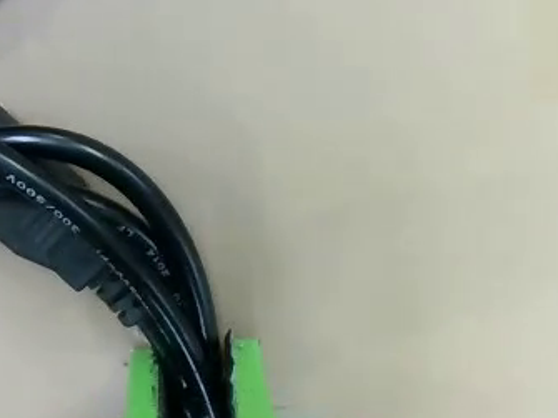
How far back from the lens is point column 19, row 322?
Approximately 14.6 cm.

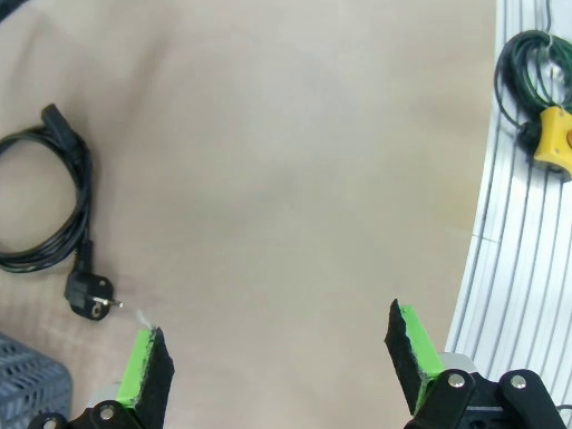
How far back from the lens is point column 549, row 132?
Approximately 44.7 cm.

